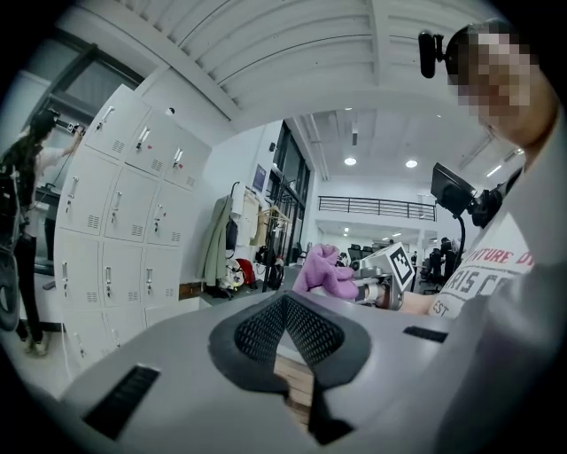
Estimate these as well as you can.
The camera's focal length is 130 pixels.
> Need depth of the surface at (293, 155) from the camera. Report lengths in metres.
Approximately 4.48 m
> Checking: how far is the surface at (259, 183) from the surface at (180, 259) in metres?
Approximately 1.91 m
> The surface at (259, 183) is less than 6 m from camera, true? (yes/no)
Yes
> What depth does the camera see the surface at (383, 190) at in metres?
Approximately 5.45 m
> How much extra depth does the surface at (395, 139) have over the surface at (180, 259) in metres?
Approximately 2.39 m
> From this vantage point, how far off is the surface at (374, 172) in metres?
Approximately 5.37 m
